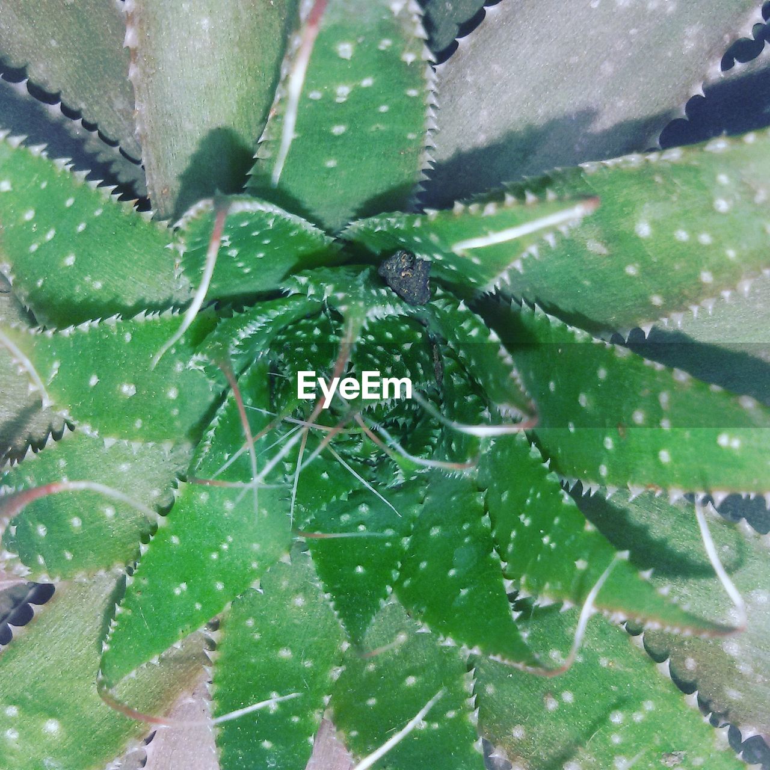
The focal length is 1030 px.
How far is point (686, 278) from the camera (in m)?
0.107
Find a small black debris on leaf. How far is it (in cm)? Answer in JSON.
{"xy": [407, 277], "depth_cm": 11.5}
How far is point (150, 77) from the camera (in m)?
0.115
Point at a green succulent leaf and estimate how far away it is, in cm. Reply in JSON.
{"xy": [201, 547], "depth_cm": 11.6}
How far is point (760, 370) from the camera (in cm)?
12.5
